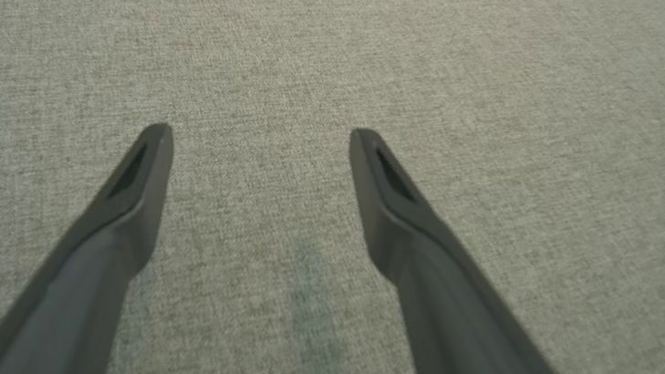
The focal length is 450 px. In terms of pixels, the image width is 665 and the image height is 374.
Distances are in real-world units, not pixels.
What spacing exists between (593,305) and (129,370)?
0.135 metres

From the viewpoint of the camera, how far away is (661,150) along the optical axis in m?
0.205

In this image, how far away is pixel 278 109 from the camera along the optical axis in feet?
0.513

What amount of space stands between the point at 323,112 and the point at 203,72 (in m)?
0.046

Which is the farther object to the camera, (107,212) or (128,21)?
(128,21)

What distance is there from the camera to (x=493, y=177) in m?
0.169

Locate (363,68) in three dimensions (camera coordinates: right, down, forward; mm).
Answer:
(13, -48, 180)

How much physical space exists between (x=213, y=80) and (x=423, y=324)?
113mm

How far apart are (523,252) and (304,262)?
71 mm

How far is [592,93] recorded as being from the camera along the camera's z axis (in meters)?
0.212

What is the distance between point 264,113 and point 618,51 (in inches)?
7.55

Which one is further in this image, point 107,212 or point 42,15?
point 42,15

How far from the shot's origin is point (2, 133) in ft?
0.391

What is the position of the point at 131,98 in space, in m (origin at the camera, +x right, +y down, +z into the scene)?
(-0.067, -0.029, 0.139)

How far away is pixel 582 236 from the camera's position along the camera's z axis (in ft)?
0.547

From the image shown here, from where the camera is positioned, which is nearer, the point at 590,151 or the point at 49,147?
the point at 49,147

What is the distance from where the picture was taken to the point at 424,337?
7.6 centimetres

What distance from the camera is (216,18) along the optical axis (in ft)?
0.565

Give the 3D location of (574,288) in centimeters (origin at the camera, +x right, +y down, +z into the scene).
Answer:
(7.2, 3.0, 15.5)

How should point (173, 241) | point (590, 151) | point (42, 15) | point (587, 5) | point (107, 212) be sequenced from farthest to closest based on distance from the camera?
point (587, 5)
point (590, 151)
point (42, 15)
point (173, 241)
point (107, 212)

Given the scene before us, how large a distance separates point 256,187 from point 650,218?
142 millimetres

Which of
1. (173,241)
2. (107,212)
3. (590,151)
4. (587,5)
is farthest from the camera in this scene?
(587,5)

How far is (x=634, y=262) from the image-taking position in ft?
0.551
